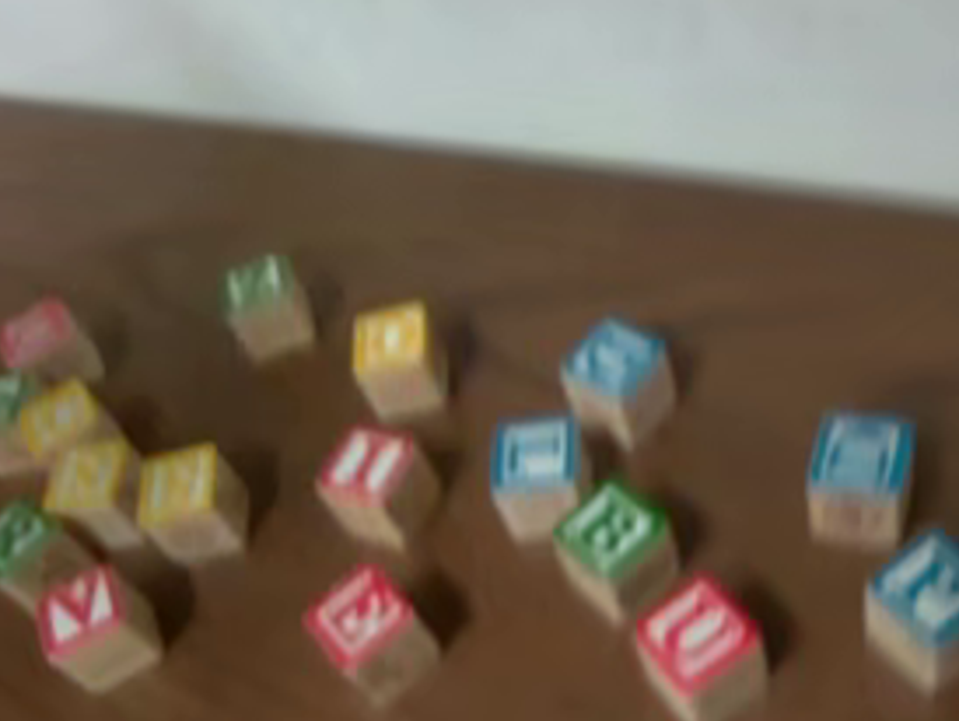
I'm about to grab the red-faced cube at (x=369, y=628). How wide is it?
A. 47 millimetres
B. 30 millimetres
B.
